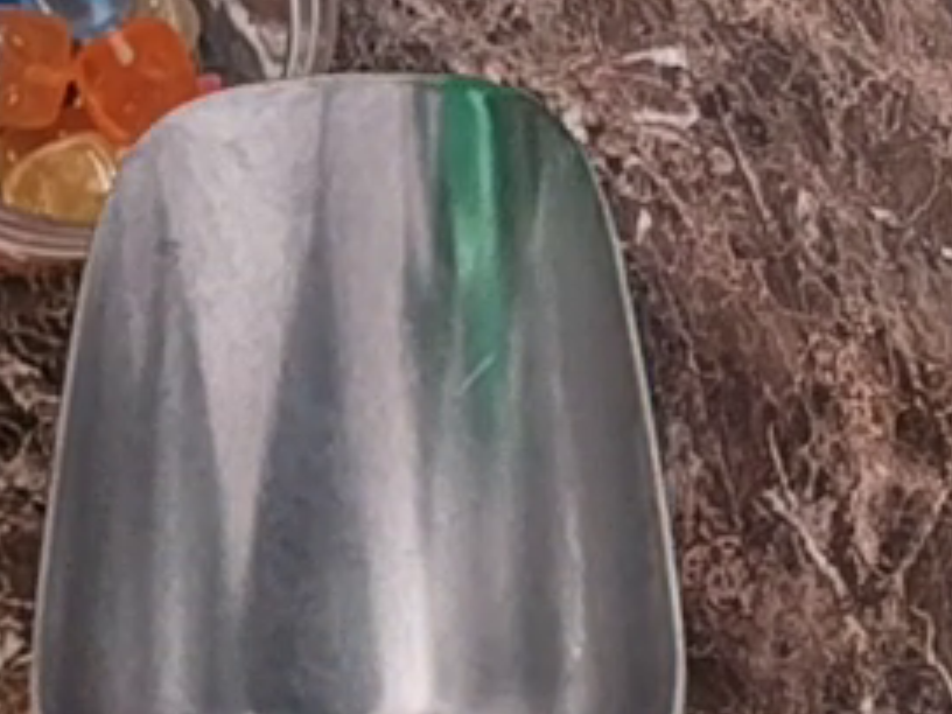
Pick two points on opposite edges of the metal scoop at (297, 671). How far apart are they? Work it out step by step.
Real span ≈ 5.9 cm
Edges: (40, 683), (677, 654)
Span in the image = √((677 − 40)² + (683 − 654)²) = 638 px
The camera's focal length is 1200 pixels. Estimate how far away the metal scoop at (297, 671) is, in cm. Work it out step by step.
Depth = focal length × real span / span in the image = 1200 × 5.9 / 638 = 11.1 cm
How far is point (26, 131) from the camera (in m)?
0.192
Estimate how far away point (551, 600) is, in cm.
11.3
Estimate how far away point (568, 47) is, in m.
0.288
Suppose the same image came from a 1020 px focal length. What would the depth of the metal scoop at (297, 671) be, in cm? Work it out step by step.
Depth = focal length × real span / span in the image = 1020 × 5.9 / 638 = 9.4 cm
